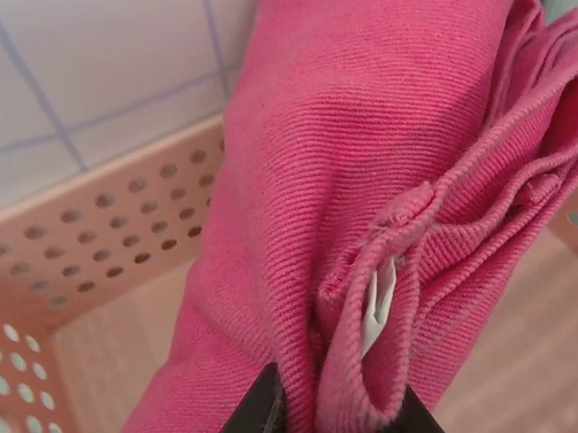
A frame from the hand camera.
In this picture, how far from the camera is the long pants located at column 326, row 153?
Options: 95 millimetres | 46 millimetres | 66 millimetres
95 millimetres
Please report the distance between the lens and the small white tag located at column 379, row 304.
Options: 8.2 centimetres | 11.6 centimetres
8.2 centimetres
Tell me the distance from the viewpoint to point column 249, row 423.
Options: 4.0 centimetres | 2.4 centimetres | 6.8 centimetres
6.8 centimetres
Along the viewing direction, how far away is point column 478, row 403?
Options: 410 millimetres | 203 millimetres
203 millimetres
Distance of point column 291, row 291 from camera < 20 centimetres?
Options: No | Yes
Yes
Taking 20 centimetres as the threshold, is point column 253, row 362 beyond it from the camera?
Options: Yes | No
No
